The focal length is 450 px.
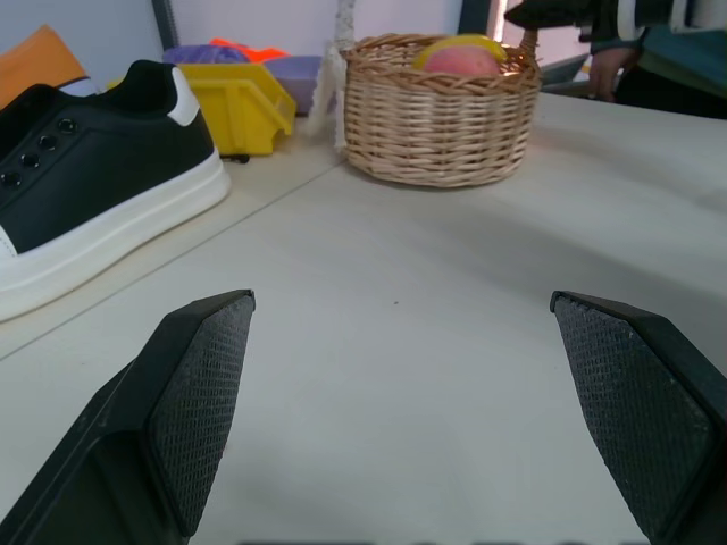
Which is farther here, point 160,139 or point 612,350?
point 160,139

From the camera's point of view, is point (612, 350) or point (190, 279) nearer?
point (612, 350)

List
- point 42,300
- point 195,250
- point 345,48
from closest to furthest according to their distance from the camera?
point 42,300 < point 195,250 < point 345,48

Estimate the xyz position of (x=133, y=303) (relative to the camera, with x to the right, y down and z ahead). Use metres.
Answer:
(-0.147, 0.019, 0.285)

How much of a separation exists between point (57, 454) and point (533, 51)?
48.0cm

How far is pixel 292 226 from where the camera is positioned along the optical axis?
1.212 feet

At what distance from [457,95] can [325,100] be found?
0.159 metres

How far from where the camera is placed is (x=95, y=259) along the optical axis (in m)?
0.304

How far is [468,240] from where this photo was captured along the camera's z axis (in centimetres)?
35.4

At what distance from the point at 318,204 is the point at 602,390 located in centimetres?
34.0

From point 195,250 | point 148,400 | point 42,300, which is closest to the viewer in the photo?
point 148,400

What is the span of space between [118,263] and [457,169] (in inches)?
11.31

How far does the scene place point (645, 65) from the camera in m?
0.860

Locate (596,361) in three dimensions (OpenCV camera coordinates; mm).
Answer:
(44, 17, 84)

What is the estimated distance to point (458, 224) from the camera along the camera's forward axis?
37.4 centimetres

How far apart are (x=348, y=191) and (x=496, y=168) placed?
142 mm

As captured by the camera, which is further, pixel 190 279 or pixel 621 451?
pixel 190 279

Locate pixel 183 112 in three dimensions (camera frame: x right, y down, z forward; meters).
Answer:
(-0.139, -0.125, 0.345)

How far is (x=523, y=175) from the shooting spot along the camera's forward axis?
1.496ft

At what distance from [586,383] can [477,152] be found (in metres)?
0.345

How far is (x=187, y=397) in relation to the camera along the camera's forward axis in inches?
2.66

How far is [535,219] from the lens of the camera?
382mm

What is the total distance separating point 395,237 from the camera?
35.6cm
